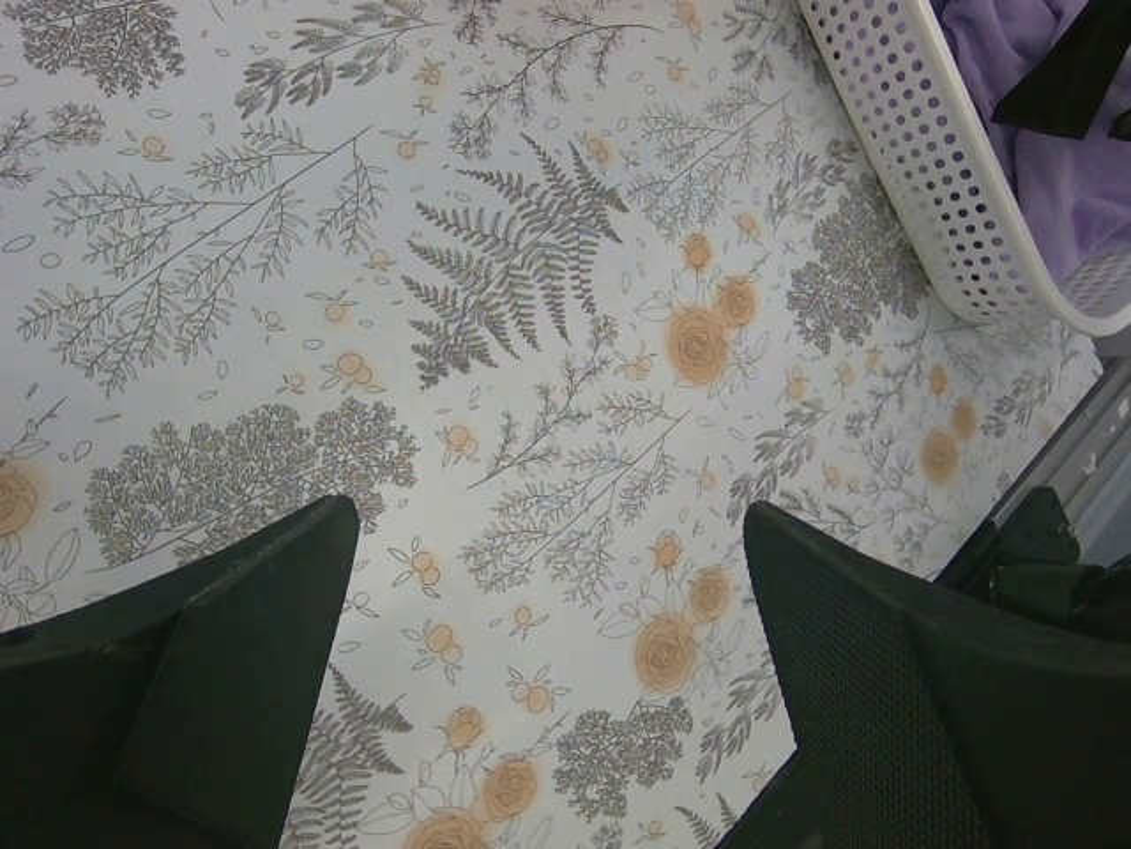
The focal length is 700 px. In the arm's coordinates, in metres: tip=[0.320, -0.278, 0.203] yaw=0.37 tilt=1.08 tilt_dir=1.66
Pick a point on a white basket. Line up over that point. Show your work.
White basket: at (886, 52)
Where the gripper would land: (363, 518)
Error right in the picture ≈ 0.279 m
Error up in the picture ≈ 0.274 m
Picture right, in the arm's axes = (cos(yaw), sin(yaw)) = (cos(0.37), sin(0.37)) = (0.932, 0.362)
Picture up, in the arm's axes = (-sin(yaw), cos(yaw)) = (-0.362, 0.932)
Move = error right × picture right + error up × picture up = 0.279 × (0.932, 0.362) + 0.274 × (-0.362, 0.932) = (0.161, 0.356) m
Goal = tip + move = (0.320, -0.278) + (0.161, 0.356) = (0.481, 0.078) m
Length of the move = √(0.161² + 0.356²) = 0.391 m
Lined up to begin with (within 0.02 m)? 0.391 ≥ 0.02, so no
